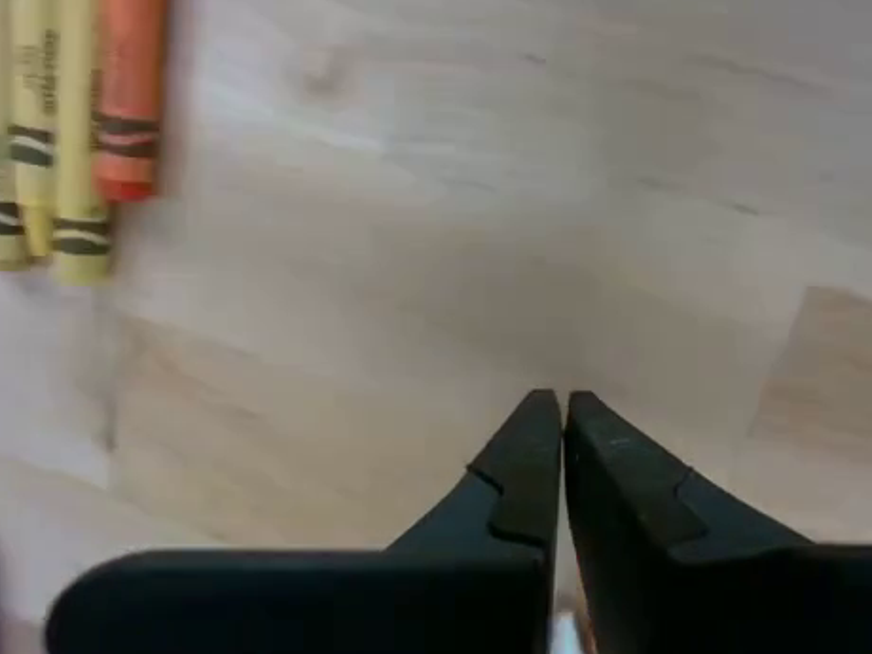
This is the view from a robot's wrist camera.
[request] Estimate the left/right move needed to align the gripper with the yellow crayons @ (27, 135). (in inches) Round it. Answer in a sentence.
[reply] I need to move sideways to line up with the yellow crayons @ (27, 135), and the move is 4 inches left.
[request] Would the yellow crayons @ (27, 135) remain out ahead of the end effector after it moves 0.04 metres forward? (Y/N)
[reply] N.
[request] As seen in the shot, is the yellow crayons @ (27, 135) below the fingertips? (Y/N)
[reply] N.
